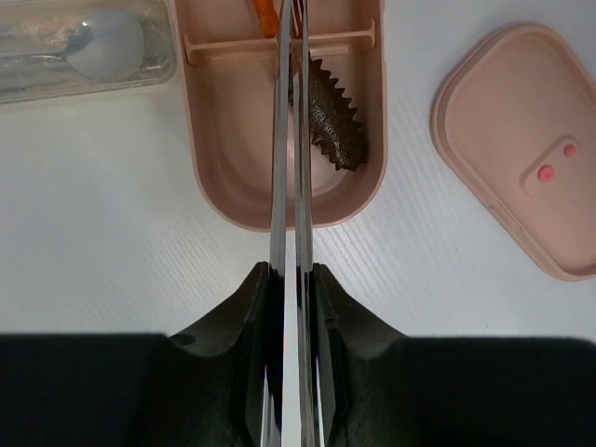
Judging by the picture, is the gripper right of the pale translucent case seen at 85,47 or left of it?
right
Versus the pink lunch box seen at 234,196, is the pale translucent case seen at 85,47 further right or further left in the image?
left
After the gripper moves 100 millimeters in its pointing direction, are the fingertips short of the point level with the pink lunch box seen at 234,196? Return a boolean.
false
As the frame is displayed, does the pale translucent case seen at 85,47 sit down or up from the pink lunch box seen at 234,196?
up
